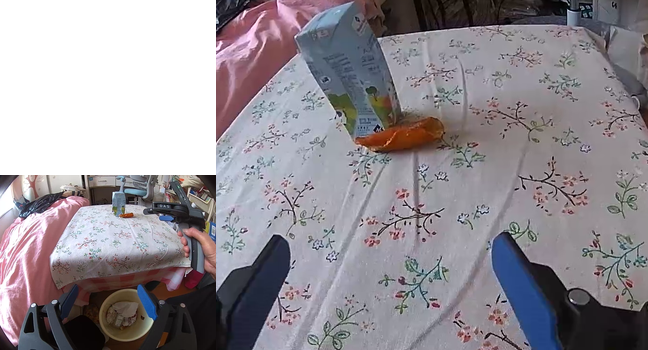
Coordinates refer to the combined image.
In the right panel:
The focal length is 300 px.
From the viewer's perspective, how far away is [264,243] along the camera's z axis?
21.1 centimetres

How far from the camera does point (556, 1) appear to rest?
48.77 inches

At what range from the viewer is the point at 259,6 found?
1.934ft

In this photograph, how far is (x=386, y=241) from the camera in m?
0.201

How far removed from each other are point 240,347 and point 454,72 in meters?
0.335

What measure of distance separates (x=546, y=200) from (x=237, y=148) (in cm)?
34.1

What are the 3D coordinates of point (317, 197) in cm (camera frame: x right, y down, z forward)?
(-9.6, 2.0, 24.0)

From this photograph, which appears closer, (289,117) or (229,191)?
(229,191)

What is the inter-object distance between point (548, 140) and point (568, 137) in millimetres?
20

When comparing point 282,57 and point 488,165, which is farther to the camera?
point 282,57

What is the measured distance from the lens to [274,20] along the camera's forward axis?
0.555 m

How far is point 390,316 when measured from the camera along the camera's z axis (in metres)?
0.163

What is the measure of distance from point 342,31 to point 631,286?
257 mm

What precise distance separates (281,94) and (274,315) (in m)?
0.323

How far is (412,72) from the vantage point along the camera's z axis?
0.355 m

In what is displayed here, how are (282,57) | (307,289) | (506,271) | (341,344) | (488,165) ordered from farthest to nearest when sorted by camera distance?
(282,57), (488,165), (307,289), (341,344), (506,271)

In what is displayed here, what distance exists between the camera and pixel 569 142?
0.234 metres

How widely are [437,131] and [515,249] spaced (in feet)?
0.540

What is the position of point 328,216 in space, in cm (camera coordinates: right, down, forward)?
(-8.1, 3.3, 22.5)

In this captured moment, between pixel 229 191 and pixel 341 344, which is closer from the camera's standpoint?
pixel 341 344

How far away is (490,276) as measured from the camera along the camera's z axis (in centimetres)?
17.1

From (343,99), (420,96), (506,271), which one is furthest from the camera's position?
(420,96)

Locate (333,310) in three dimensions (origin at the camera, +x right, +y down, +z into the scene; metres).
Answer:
(-0.060, 0.087, 0.168)
